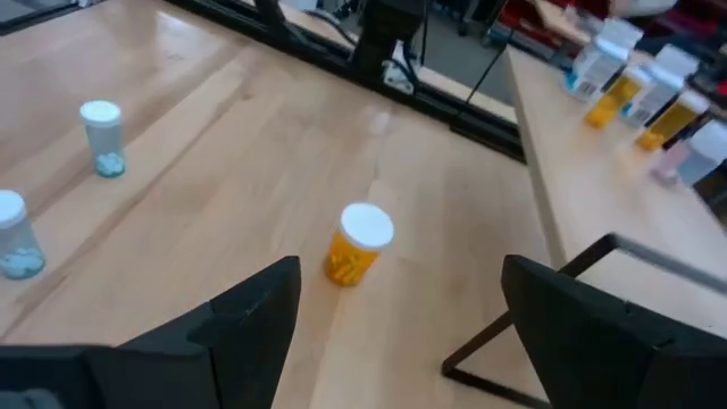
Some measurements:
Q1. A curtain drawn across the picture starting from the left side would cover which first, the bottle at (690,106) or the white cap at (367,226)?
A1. the white cap

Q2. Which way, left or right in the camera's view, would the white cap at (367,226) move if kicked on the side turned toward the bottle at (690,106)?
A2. left

